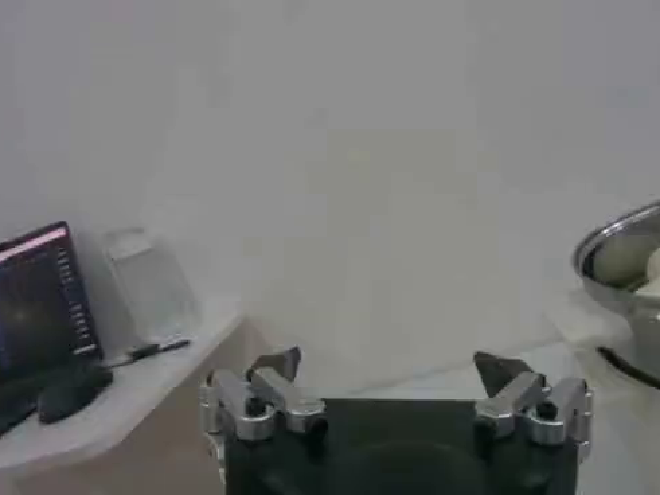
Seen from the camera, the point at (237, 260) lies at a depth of 31.5 inches.
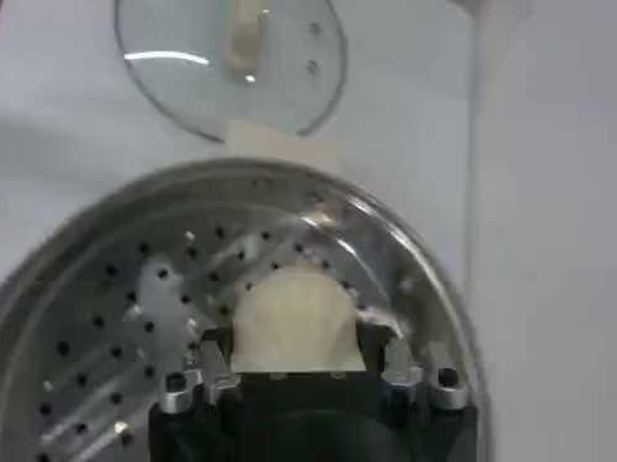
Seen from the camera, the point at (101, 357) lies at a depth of 9.7 inches.
